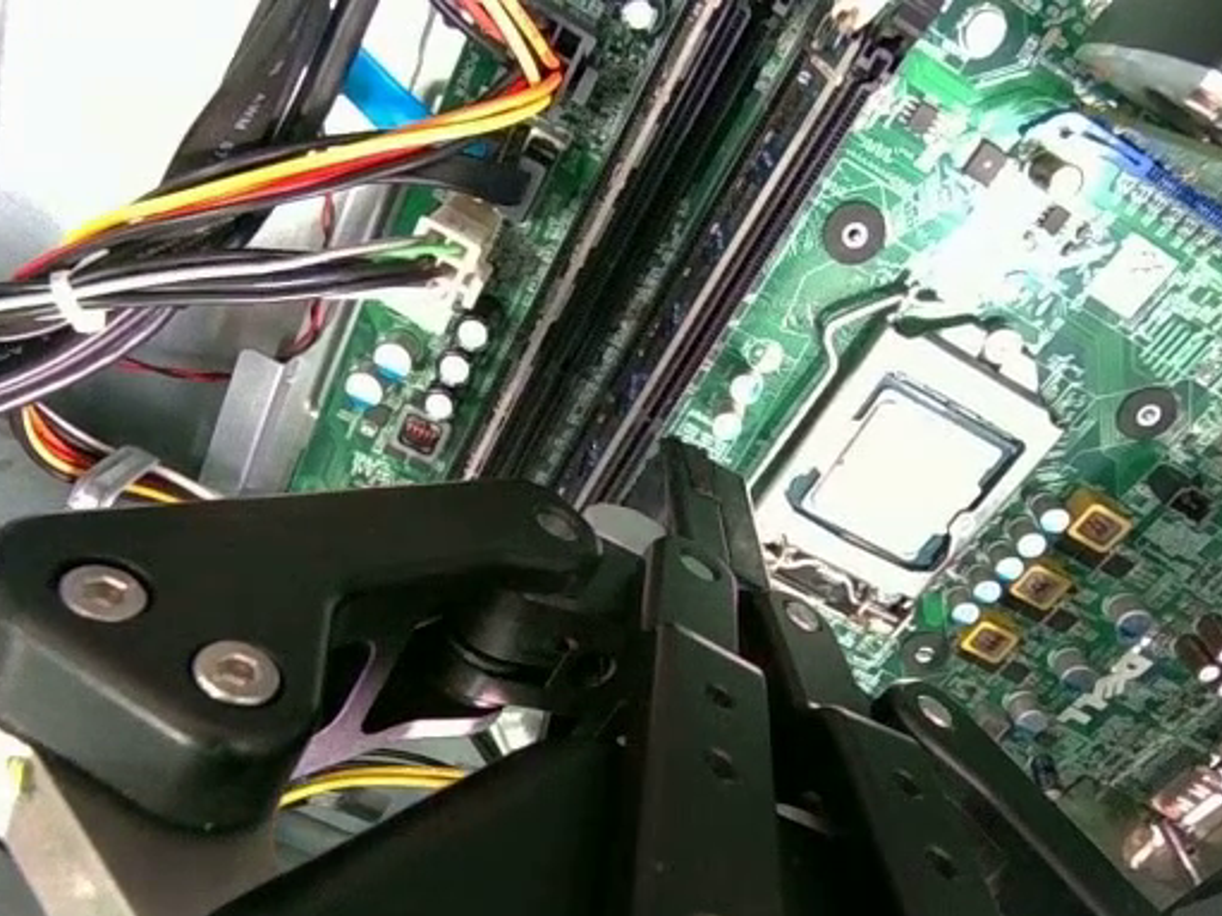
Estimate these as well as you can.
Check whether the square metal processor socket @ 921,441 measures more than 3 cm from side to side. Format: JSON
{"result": true}
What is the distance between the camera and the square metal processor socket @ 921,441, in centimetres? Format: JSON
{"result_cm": 20.0}
